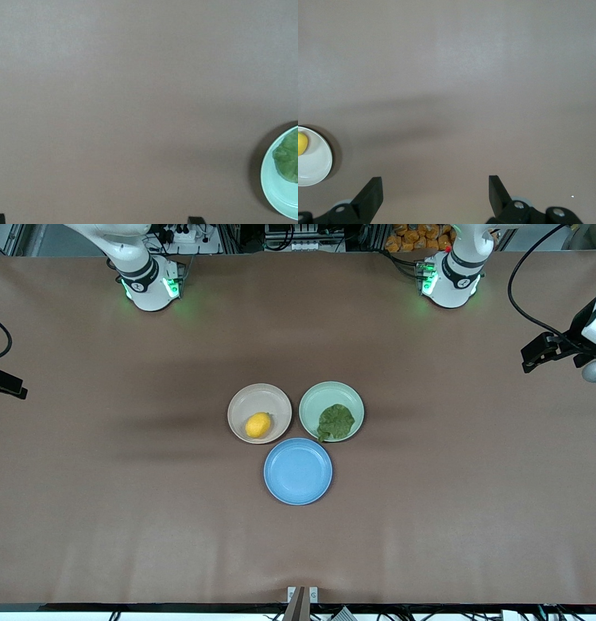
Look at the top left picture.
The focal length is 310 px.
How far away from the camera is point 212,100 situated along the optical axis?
0.610 meters

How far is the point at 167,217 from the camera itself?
2.104 ft

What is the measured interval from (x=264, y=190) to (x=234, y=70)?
237 millimetres

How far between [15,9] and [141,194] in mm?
440

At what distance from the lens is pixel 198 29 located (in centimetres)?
58.8

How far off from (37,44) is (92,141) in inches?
8.61

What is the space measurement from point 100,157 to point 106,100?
0.117m

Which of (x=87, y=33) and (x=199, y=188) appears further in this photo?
(x=199, y=188)

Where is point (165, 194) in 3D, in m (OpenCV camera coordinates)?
(0.033, 0.169, 0.634)

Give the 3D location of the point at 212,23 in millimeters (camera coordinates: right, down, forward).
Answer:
(116, -164, 588)

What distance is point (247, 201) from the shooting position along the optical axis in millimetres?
645

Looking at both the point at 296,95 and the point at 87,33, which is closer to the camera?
the point at 87,33

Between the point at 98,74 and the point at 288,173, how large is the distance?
1.362 feet

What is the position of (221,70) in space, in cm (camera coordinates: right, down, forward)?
(13.5, -7.8, 60.2)

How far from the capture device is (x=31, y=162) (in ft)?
2.004

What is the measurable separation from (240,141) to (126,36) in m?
0.302

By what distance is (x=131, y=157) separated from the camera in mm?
619

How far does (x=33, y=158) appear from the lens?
61.0cm

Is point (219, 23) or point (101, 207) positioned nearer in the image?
point (219, 23)

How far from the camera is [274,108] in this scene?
0.618 meters

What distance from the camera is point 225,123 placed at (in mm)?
618
